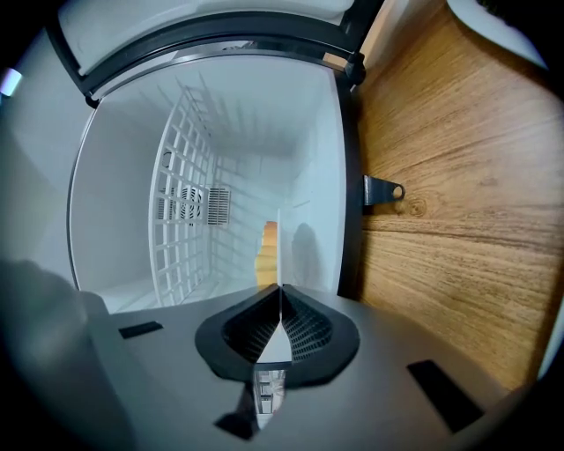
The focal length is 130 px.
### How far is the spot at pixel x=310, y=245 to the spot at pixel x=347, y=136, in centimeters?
14.2 cm

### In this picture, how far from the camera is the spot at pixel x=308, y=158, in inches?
7.8 in

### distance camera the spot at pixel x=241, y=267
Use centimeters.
31.1 cm

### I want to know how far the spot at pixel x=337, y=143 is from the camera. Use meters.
0.124 m

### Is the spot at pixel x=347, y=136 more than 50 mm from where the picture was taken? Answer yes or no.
yes

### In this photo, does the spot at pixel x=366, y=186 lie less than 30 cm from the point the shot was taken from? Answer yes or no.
yes

